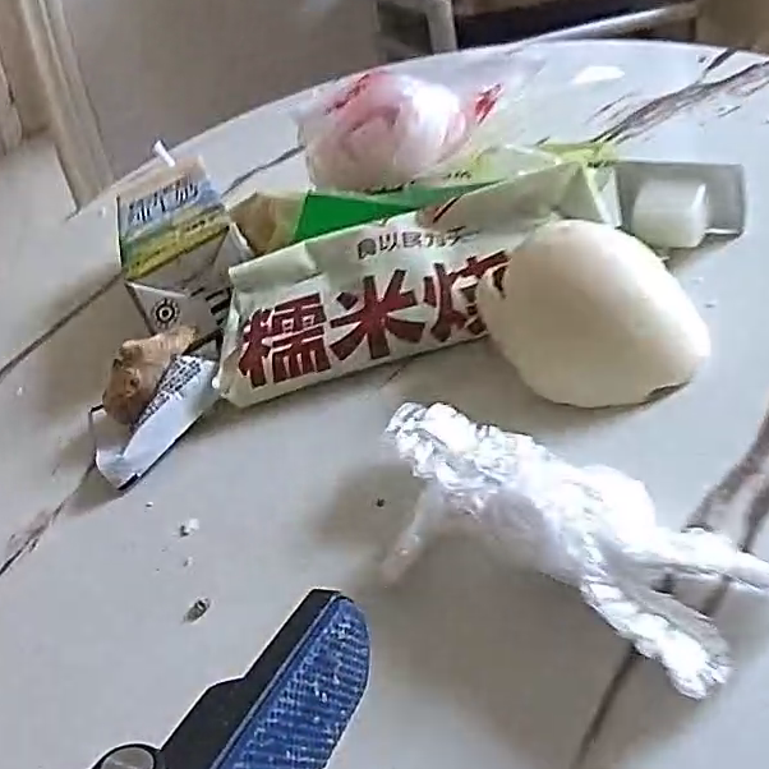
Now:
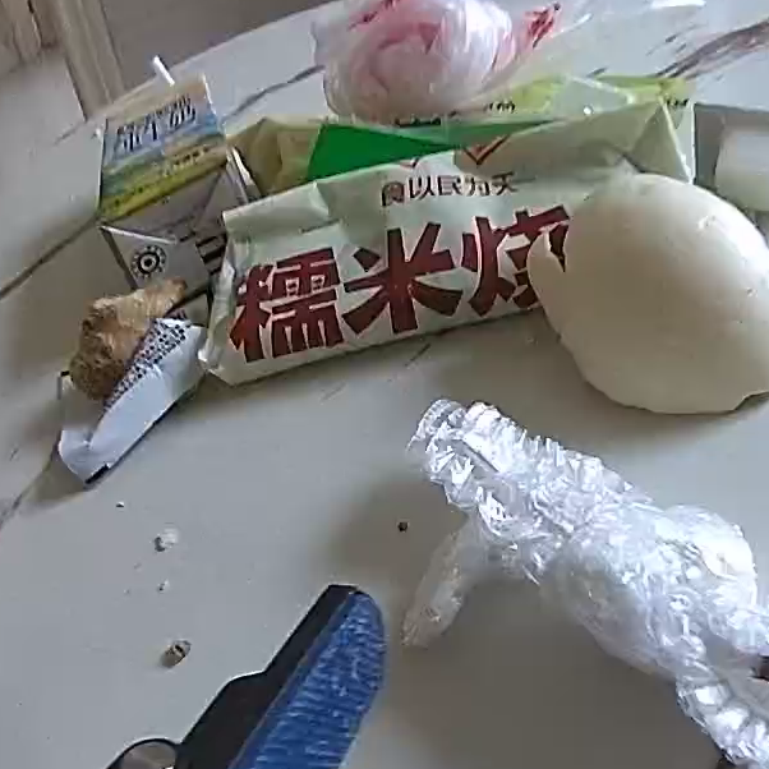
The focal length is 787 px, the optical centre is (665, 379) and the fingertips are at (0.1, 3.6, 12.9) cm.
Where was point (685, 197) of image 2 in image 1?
[599, 236]
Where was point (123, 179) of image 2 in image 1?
[140, 244]
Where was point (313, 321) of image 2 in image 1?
[306, 351]
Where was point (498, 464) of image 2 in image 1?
[451, 443]
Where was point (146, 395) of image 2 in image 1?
[169, 416]
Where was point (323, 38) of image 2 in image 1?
[303, 123]
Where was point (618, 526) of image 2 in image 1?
[541, 480]
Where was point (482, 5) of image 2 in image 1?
[433, 89]
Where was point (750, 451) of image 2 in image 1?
[655, 429]
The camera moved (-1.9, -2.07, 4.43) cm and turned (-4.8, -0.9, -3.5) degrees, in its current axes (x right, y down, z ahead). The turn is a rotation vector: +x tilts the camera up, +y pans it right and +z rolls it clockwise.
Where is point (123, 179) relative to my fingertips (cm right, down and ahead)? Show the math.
Match in image 1: (140, 244)
Lens distortion: noticeable, but triangulation still works here
With the camera's turn undone = (140, 244) rotated by (4.8, 0.9, 3.5) degrees = (159, 145)
Parallax in x = 159 - 123 = 36 px
Pixels from centre = 159 - 665 = -506 px
Depth = (focal length × move right - pixels from centre × move ahead) / parallax = (787 × (-1.9) - (-506) × 4.43) / 36 = (-1495.3 - (-2241.58)) / 36 = 746.28 / 36 = 20.7 cm
Right of the camera ≈ -17.8 cm
Down from the camera ≈ -6.5 cm
From the fingertips = (right, down, depth) - fingertips = (-17.8, -6.5, 20.7) - (0.1, 3.6, 12.9) = (-17.9, -10.1, 7.8) cm
Between the fingers? no
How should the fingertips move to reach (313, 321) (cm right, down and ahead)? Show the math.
Match in image 1: (306, 351)
Lens distortion: noticeable, but triangulation still works here
With the camera's turn undone = (306, 351) rotated by (4.8, 0.9, 3.5) degrees = (323, 264)
Parallax in y = 264 - 321 = -57 px
Pixels from centre = 264 - 379 = -115 px
Depth = (focal length × move down - pixels from centre × move ahead) / parallax = (787 × (-2.07) - (-115) × 4.43) / (-57) = (-1629.09 - (-509.45)) / (-57) = -1119.64 / (-57) = 19.6 cm
Right of the camera ≈ -9.4 cm
Down from the camera ≈ -1.6 cm
From the fingertips = (right, down, depth) - fingertips = (-9.4, -1.6, 19.6) - (0.1, 3.6, 12.9) = (-9.5, -5.2, 6.7) cm
Between the fingers? no
